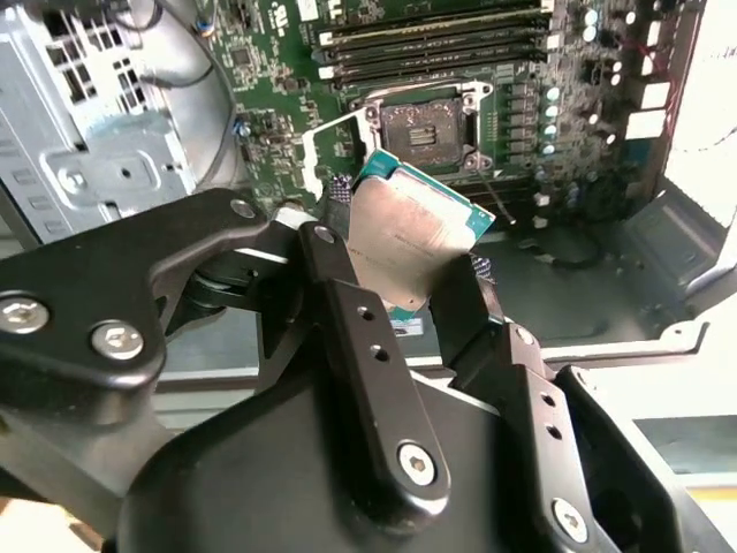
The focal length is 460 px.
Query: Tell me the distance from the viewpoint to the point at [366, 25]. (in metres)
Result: Its depth is about 0.302 m.
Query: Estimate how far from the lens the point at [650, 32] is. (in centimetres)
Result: Its depth is about 28.5 cm.
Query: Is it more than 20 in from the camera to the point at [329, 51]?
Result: no
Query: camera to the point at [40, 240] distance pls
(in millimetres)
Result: It's about 323 mm away.
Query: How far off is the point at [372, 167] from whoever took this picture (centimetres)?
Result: It's 13.5 cm away.
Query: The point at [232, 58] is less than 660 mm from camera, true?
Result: yes
